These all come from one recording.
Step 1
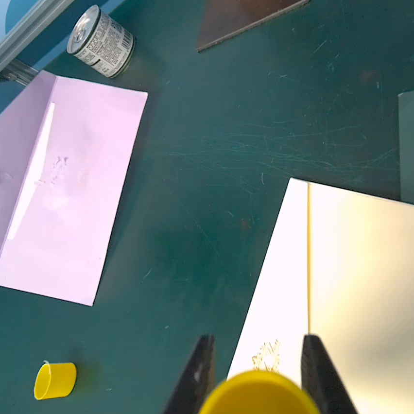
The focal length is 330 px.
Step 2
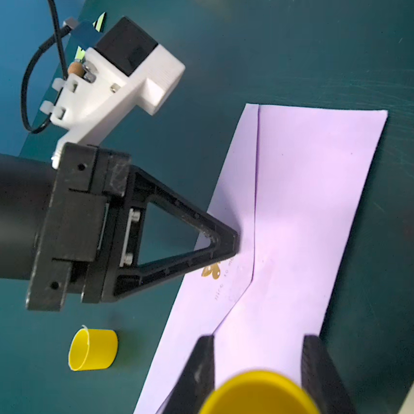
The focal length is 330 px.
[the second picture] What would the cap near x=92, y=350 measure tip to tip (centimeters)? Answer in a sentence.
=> Based on the photo, the length of the cap near x=92, y=350 is estimated at 3.8 cm.
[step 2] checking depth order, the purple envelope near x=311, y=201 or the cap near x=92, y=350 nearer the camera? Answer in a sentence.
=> Of the purple envelope near x=311, y=201 and the cap near x=92, y=350, the camera is closer to the purple envelope.
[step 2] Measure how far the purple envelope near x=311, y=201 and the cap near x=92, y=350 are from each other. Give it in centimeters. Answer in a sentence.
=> Taking depth into account, the purple envelope near x=311, y=201 and the cap near x=92, y=350 are 19.4 cm apart.
